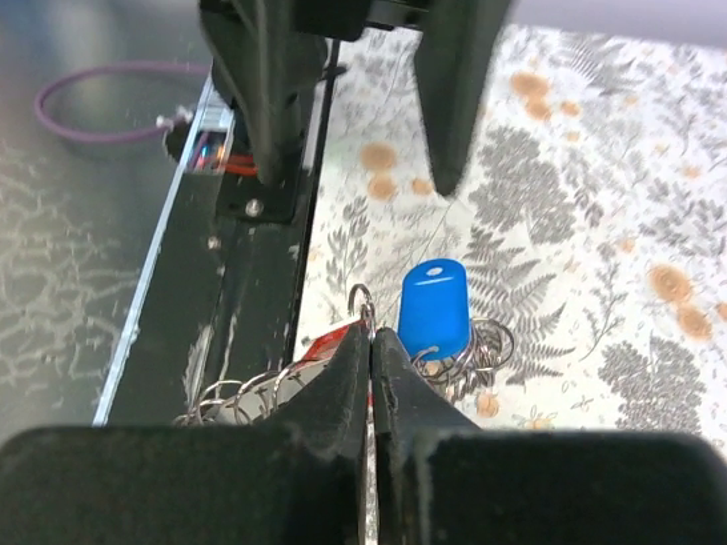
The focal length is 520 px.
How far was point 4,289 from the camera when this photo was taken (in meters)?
0.426

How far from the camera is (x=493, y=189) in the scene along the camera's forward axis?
0.519m

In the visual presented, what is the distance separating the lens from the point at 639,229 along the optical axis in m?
0.506

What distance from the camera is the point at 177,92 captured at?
1.839ft

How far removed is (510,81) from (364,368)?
22.88 inches

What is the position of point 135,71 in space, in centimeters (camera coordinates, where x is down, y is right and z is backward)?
(-22.0, -25.0, -57.3)

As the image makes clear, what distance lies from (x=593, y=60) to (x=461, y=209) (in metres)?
0.313

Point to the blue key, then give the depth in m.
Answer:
(434, 307), 0.154 m

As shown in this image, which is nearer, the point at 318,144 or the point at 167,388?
the point at 167,388

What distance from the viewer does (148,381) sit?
39.3cm

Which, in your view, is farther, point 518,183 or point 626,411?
point 518,183

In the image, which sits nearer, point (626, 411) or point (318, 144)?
point (626, 411)

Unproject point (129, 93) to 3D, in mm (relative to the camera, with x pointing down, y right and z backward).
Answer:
(-189, -247, -554)

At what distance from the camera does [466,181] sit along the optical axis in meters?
0.522

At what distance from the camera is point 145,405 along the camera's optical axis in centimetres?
38.4

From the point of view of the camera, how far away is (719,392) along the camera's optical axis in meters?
0.421

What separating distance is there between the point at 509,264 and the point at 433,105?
32.2cm

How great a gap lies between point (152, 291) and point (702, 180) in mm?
561
